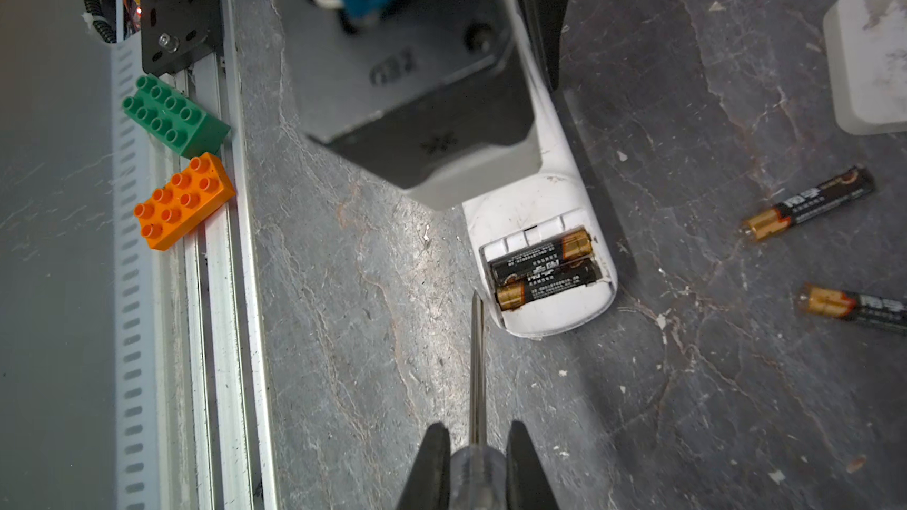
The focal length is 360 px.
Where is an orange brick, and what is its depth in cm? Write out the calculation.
Position in the image: (179, 206)
Edge pixels: (141, 234), (223, 169)
Span in the image = sqrt((223 - 141)^2 + (234 - 169)^2) = 105 px
Real span ≈ 6.5 cm
Distance = focal length * real span / span in the image = 360 * 6.5 / 105 = 22.3 cm
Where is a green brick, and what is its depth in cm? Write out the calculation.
Position in the image: (176, 120)
Edge pixels: (134, 93), (218, 150)
Span in the image = sqrt((218 - 134)^2 + (150 - 93)^2) = 102 px
Real span ≈ 7.0 cm
Distance = focal length * real span / span in the image = 360 * 7.0 / 102 = 24.7 cm
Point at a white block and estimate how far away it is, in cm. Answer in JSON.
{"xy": [881, 52], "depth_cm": 13.3}
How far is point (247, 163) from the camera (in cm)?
23.6
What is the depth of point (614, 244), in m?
0.16
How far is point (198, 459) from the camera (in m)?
0.22
